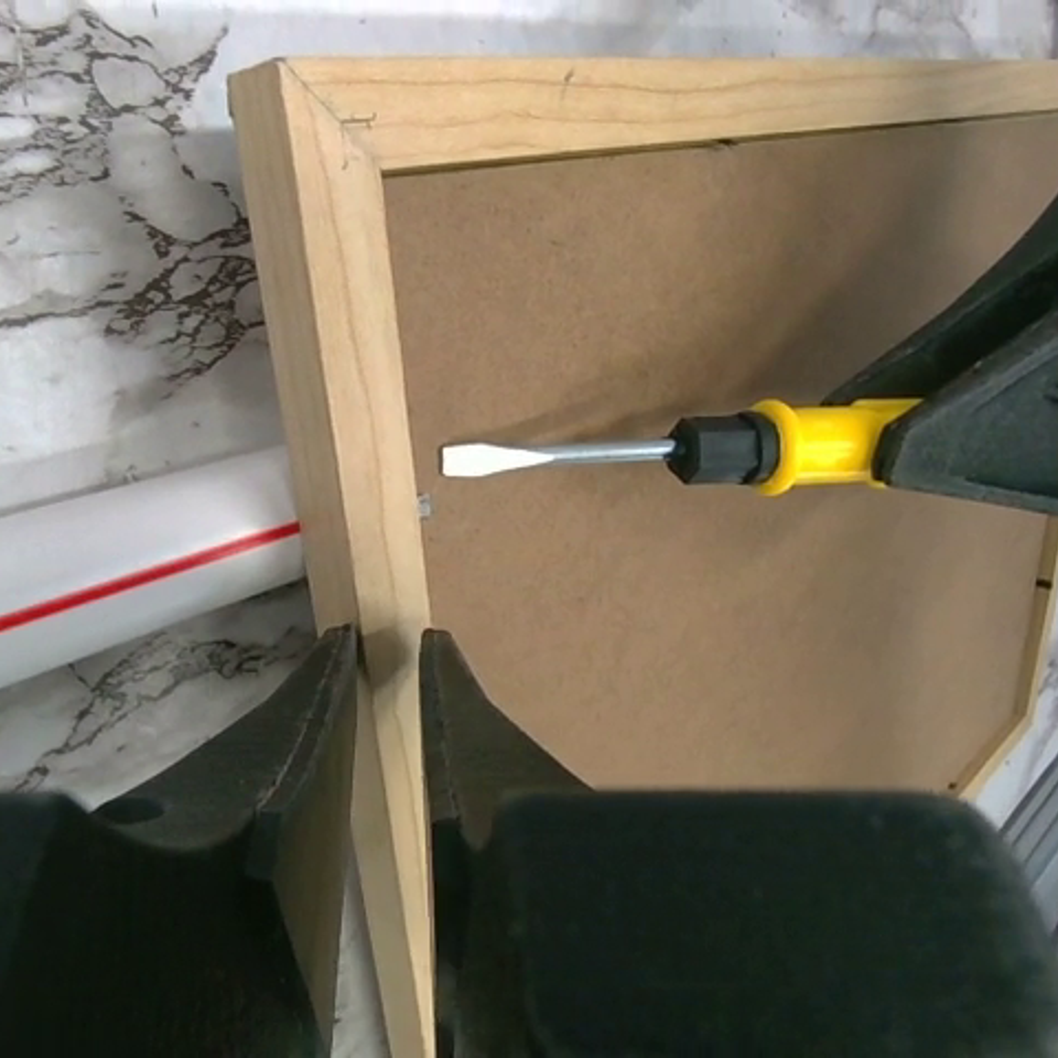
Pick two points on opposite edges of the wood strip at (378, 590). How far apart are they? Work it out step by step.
Physical span: about 15.0 cm
Opposite edges: (296, 80), (429, 901)
Span in pixels = sqrt((429 - 296)^2 + (901 - 80)^2) = 832 px
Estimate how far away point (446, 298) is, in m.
0.151
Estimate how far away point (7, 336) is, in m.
0.142
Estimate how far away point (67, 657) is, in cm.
13.5
